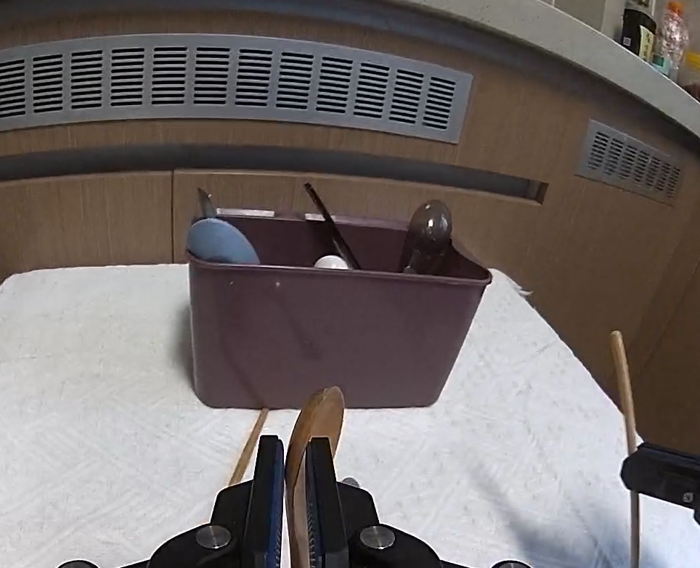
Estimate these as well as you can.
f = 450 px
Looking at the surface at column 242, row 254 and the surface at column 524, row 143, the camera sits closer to the surface at column 242, row 254.
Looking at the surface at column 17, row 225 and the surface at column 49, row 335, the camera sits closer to the surface at column 49, row 335.
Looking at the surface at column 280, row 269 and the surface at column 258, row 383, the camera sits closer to the surface at column 280, row 269.
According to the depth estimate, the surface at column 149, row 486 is 213 millimetres from the camera.
